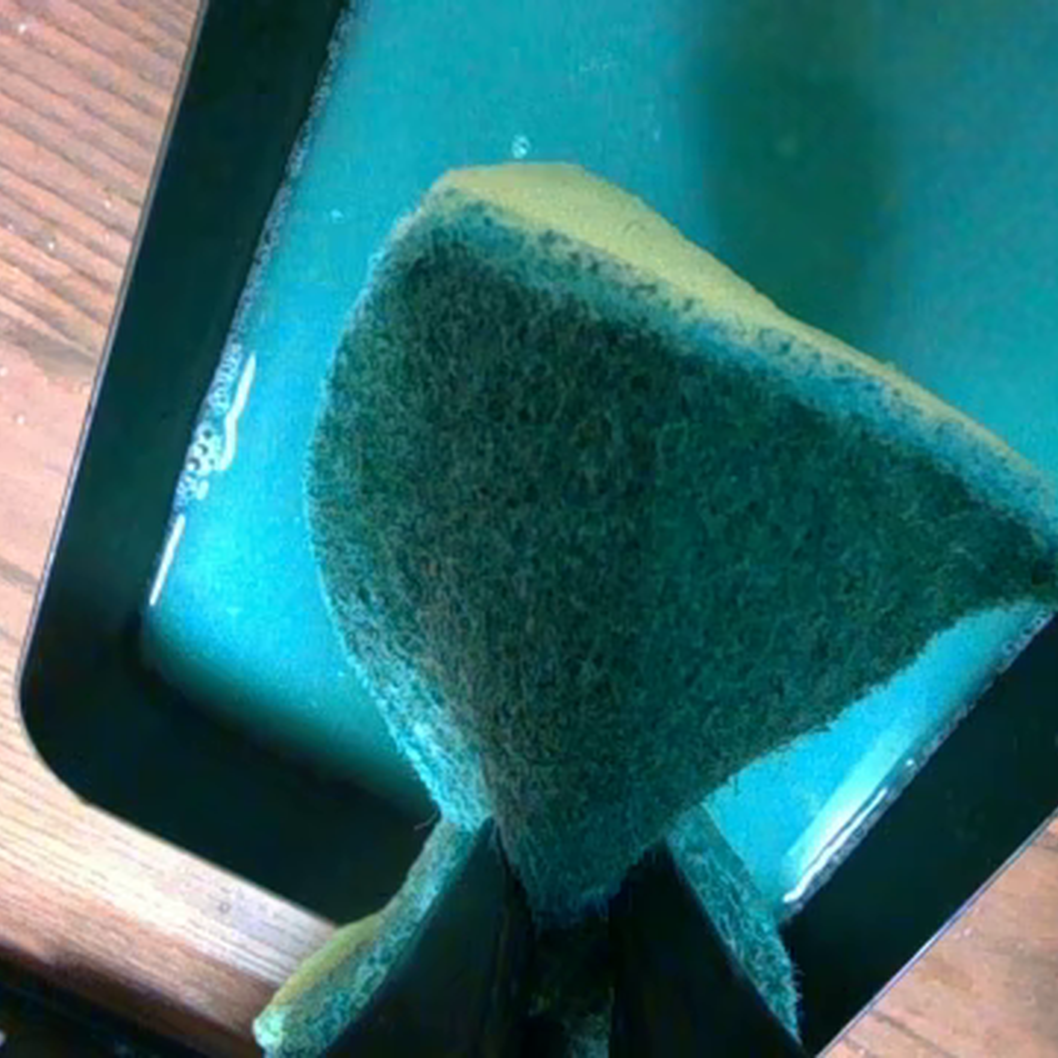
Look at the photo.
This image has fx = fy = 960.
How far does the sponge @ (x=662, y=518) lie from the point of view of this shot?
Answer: Maybe 7.4 cm.
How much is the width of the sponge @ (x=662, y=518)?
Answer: The sponge @ (x=662, y=518): about 5.1 cm.
